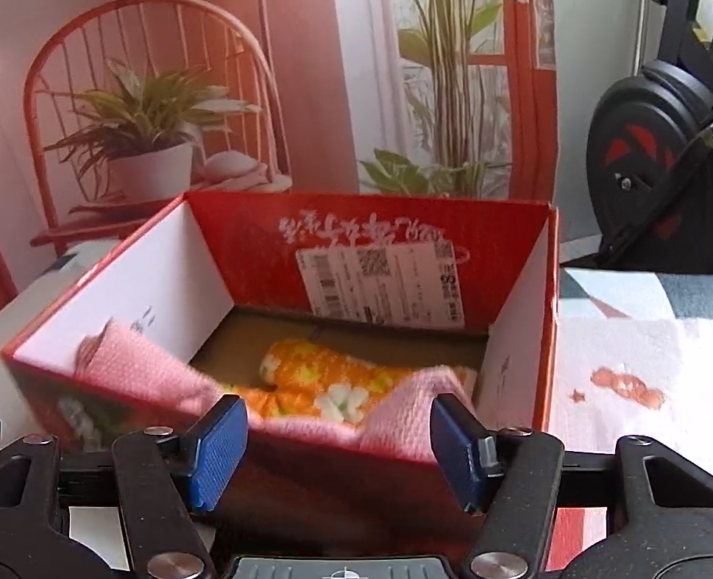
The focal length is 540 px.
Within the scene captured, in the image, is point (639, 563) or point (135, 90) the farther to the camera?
point (135, 90)

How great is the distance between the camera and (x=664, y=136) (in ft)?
3.205

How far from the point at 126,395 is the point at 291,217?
9.01 inches

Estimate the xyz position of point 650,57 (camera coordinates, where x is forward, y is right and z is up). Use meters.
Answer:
(1.220, 0.784, 0.606)

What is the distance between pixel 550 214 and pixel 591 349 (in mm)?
137

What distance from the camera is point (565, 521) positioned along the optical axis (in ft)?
0.994

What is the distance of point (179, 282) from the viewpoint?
45.1 centimetres

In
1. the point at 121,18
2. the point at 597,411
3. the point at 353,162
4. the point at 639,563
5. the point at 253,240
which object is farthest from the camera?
the point at 353,162

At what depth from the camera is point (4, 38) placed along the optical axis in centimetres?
67.4

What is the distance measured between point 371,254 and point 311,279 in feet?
0.205

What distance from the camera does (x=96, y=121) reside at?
2.596ft

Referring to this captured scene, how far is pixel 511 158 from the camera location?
3.221 ft

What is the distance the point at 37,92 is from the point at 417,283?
0.704 metres

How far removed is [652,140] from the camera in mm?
1022

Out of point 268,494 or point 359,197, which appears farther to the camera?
point 359,197

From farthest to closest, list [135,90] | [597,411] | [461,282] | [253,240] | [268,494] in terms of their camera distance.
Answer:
1. [135,90]
2. [253,240]
3. [461,282]
4. [597,411]
5. [268,494]

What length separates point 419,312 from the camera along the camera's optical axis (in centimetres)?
44.8

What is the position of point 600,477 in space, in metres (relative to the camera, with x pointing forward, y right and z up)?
(0.086, 0.043, -0.033)

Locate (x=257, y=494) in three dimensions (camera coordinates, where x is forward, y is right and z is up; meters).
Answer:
(0.260, -0.049, -0.102)

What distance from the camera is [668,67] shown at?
0.914m

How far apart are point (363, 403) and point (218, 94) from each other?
625 millimetres

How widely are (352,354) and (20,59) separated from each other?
0.714m

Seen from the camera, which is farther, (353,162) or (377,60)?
(353,162)
